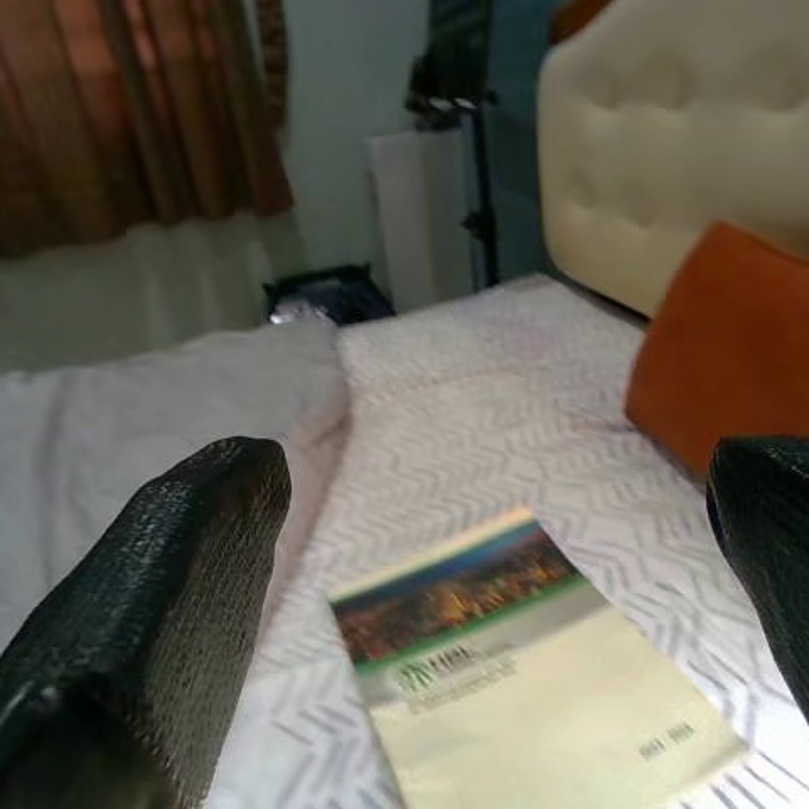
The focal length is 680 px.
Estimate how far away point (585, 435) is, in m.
0.772
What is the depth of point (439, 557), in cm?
62.1
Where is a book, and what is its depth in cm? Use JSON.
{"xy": [511, 690], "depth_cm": 48.2}
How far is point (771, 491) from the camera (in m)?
0.085
